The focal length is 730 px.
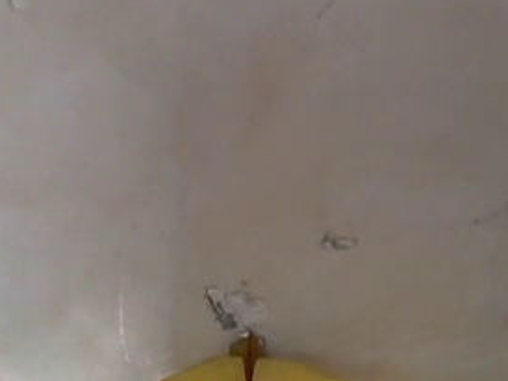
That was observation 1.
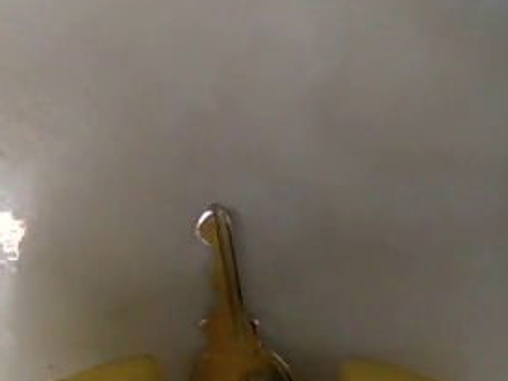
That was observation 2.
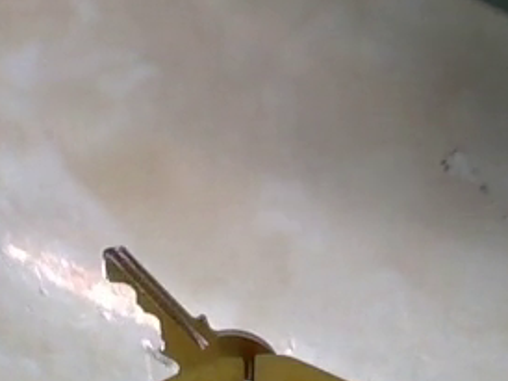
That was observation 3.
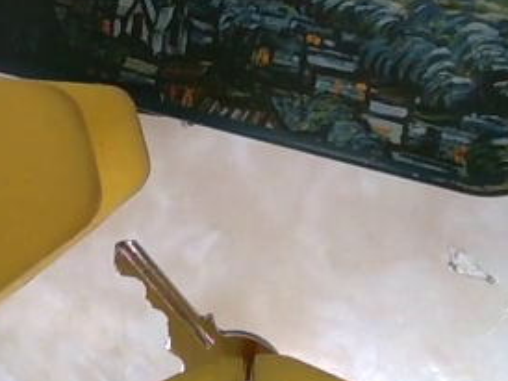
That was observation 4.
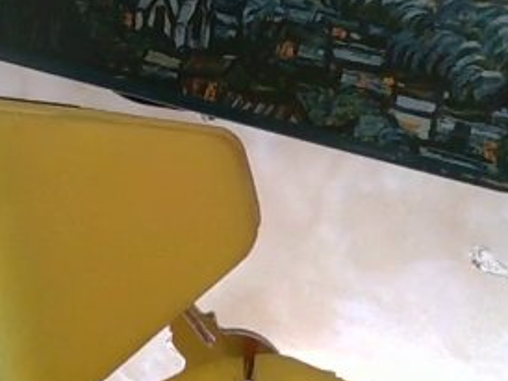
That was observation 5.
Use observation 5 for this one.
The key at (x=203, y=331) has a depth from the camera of ten centimetres.
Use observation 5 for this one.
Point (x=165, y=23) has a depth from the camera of fourteen centimetres.
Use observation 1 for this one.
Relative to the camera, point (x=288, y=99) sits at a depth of eight centimetres.
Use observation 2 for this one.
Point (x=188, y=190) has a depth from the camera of nine centimetres.
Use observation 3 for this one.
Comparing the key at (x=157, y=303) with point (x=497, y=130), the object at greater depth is the key at (x=157, y=303).
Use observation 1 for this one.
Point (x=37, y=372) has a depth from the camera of eleven centimetres.
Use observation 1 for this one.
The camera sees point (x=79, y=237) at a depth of nine centimetres.
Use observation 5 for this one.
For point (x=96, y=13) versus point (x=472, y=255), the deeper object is point (x=472, y=255).
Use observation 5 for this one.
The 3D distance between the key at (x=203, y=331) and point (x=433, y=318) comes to eleven centimetres.
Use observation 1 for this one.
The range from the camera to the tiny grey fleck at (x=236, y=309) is nine centimetres.
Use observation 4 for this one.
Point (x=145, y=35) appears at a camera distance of fourteen centimetres.
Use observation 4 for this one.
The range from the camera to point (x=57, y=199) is eight centimetres.
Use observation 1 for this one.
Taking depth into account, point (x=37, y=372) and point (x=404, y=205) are six centimetres apart.
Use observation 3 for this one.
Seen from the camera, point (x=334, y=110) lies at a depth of seventeen centimetres.
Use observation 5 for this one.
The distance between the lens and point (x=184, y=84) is fourteen centimetres.
